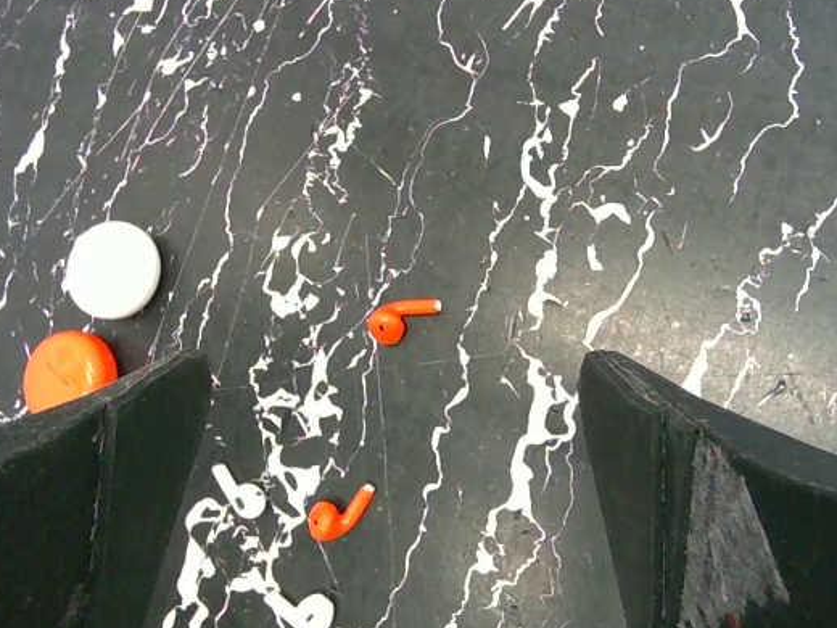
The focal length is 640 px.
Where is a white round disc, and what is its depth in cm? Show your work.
Location: (113, 269)
Edge pixels: (107, 317), (119, 222)
Size in the image = sqrt((119 - 107)^2 + (317 - 222)^2) = 96 px
Actual size ≈ 4.8 cm
Depth = focal length * actual size / size in the image = 640 * 4.8 / 96 = 32.0 cm
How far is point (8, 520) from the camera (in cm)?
7.4
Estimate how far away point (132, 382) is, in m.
0.115
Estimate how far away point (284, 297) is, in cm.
30.2
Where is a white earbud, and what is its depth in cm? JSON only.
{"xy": [245, 498], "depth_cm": 28.0}
